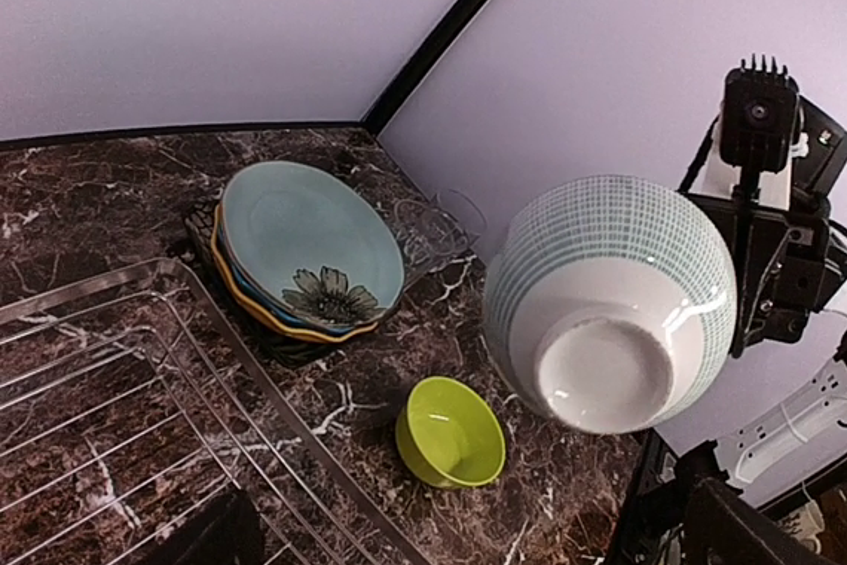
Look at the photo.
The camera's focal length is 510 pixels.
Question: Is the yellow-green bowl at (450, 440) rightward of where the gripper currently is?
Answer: No.

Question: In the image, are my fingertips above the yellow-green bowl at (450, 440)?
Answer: No.

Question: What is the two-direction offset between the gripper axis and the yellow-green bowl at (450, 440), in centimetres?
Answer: Left: 1.6 centimetres and down: 28.0 centimetres.

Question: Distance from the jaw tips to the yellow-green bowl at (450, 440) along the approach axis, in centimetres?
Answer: 30.1 centimetres.

